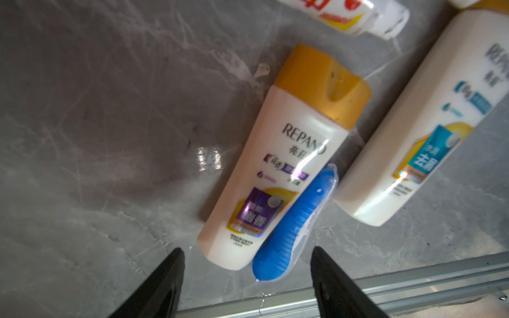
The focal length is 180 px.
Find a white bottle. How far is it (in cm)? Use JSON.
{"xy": [275, 165], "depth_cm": 8.3}
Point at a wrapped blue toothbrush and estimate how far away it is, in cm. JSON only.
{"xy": [289, 228], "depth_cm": 12.3}
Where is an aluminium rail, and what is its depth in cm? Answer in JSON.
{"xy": [385, 289], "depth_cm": 21.0}
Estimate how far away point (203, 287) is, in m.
0.163
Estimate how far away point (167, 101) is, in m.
0.088
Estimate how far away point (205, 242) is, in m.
0.107
